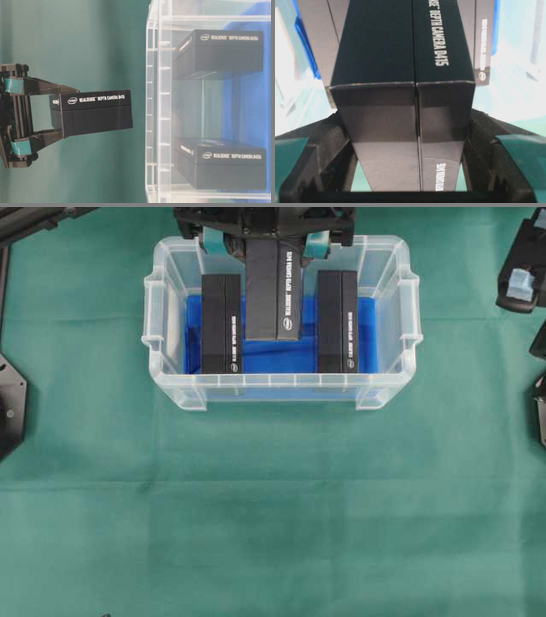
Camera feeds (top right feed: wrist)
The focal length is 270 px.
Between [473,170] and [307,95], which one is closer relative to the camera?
[473,170]

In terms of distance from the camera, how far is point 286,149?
91mm

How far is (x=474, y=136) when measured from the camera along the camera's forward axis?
12.2cm

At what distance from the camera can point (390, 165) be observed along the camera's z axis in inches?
5.32

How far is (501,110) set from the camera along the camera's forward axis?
349 mm

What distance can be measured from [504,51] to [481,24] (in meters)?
0.116

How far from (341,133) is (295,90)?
0.247 meters

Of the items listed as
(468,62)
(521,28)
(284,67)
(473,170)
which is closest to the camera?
(468,62)

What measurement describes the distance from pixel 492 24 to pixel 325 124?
0.802 ft

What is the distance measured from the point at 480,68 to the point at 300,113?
0.765ft

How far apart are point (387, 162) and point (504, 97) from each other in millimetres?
268

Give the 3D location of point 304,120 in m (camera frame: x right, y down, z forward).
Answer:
(-0.132, 0.027, 0.350)

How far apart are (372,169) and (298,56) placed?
27.1 cm

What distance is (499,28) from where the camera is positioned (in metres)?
0.397

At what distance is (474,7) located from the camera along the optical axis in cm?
29.2

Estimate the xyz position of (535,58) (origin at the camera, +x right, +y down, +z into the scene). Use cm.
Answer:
(15.7, -5.0, 32.8)

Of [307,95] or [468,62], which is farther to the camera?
[307,95]

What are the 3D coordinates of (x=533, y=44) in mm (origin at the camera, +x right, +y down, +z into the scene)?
(156, -67, 330)

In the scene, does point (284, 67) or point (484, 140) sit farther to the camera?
point (284, 67)

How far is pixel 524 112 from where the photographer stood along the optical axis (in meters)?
0.341

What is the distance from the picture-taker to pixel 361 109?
0.104 metres

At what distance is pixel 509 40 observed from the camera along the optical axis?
38.4 cm

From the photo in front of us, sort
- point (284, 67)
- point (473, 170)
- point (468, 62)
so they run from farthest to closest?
point (284, 67), point (473, 170), point (468, 62)
